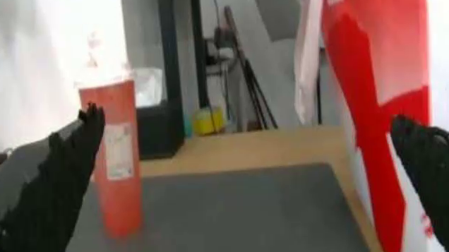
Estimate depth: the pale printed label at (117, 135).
about 47.8 cm
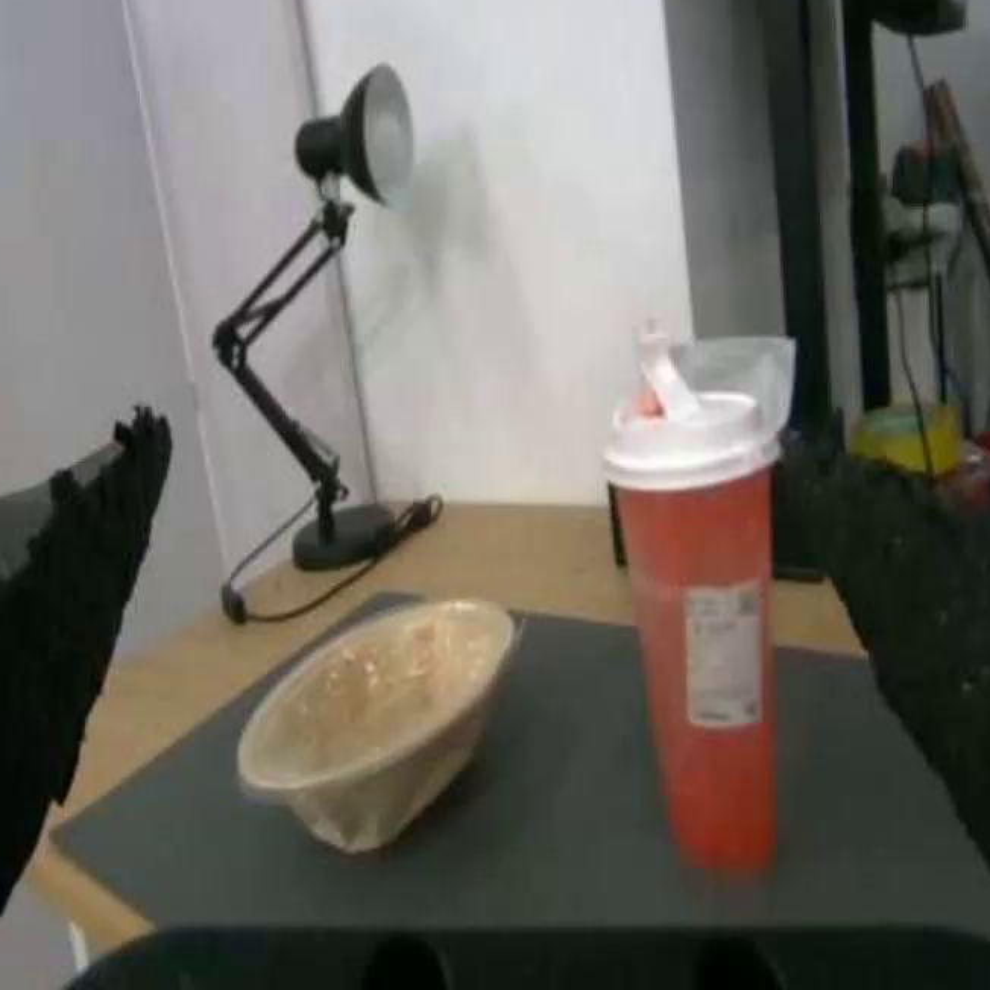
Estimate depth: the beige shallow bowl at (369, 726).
about 55.0 cm
